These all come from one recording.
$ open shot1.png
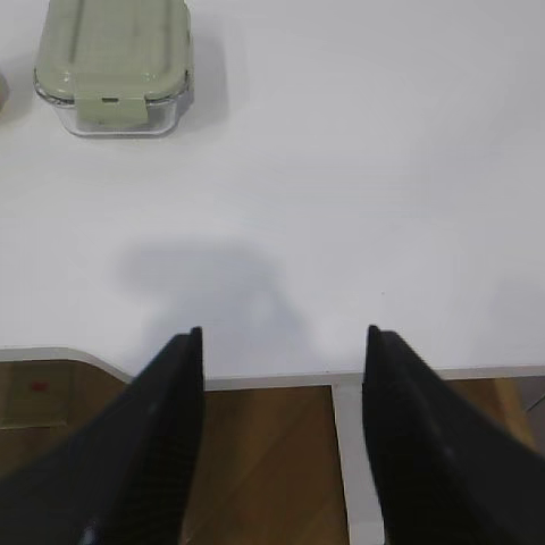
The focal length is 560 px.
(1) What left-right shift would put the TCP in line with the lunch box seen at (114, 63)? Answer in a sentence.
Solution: It's 4.4 inches left.
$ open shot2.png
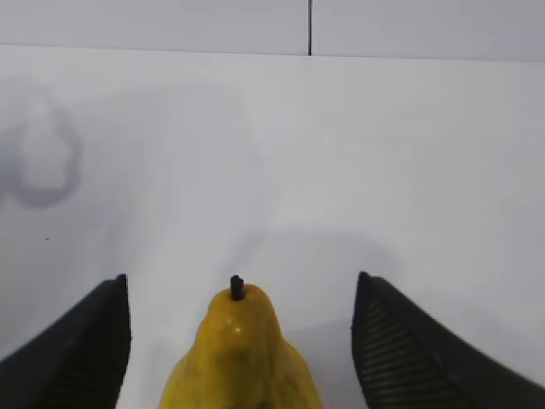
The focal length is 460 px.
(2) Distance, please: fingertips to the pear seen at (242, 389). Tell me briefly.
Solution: Something like 1.7 inches.
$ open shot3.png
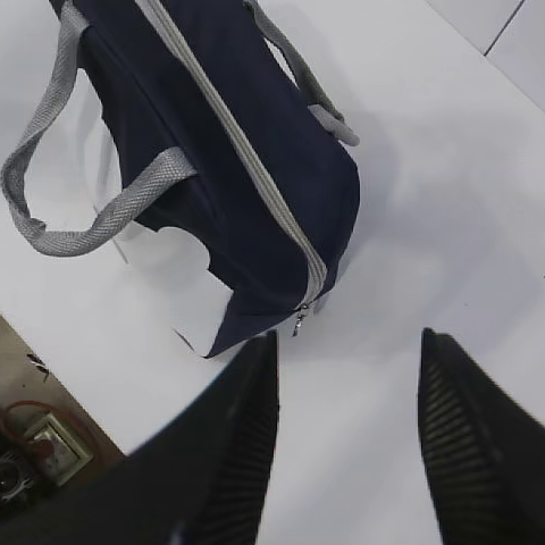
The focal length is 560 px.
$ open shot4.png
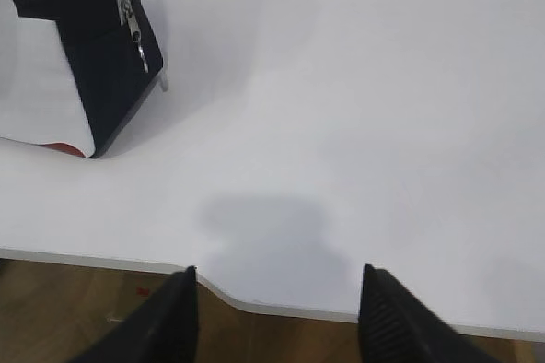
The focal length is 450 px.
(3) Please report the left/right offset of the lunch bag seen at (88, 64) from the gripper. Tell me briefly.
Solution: Roughly 5.4 inches left.
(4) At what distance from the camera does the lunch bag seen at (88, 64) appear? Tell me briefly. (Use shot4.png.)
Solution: 13.4 inches or so.
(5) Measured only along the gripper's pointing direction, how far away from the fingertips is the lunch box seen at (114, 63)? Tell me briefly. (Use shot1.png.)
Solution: 12.1 inches ahead.
